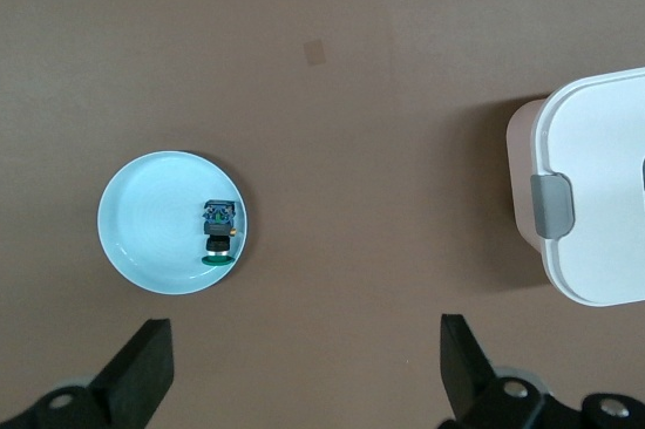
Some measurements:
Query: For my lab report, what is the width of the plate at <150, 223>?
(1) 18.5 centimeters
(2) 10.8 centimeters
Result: 1
